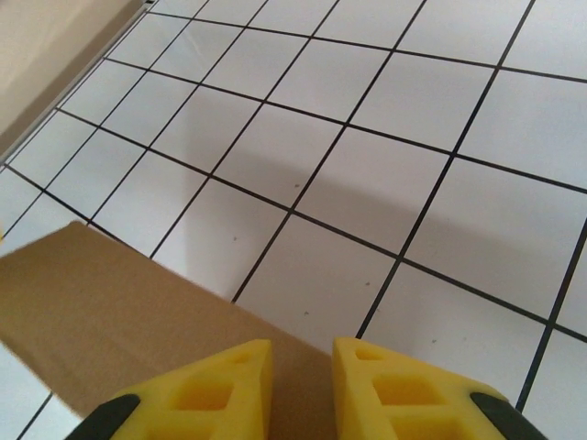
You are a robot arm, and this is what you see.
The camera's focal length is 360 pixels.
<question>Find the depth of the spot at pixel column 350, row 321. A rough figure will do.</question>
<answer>That's 26 centimetres.</answer>
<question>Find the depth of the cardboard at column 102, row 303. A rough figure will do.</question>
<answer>That's 13 centimetres.</answer>
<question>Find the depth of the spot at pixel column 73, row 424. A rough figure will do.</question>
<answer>That's 28 centimetres.</answer>
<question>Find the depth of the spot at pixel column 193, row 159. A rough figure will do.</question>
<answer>That's 38 centimetres.</answer>
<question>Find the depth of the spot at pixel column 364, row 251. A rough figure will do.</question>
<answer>That's 28 centimetres.</answer>
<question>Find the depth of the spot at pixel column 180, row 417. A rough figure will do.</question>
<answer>That's 6 centimetres.</answer>
